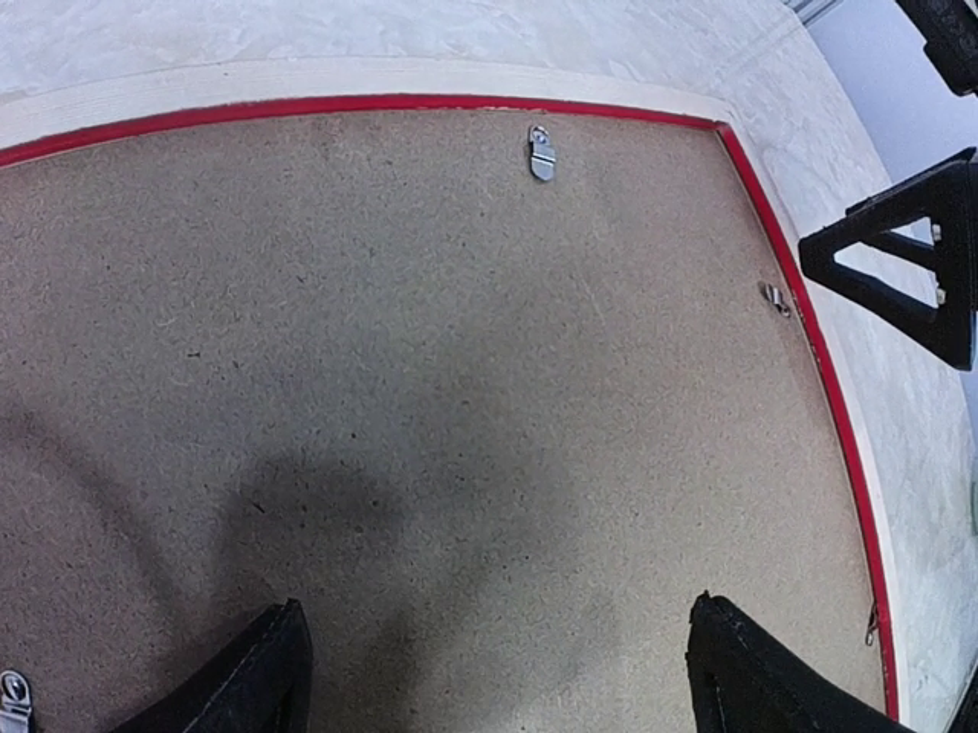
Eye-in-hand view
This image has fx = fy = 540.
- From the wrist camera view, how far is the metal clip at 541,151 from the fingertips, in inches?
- 5.4 inches.
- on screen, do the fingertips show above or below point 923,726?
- Above.
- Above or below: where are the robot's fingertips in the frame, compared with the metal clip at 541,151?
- Below.
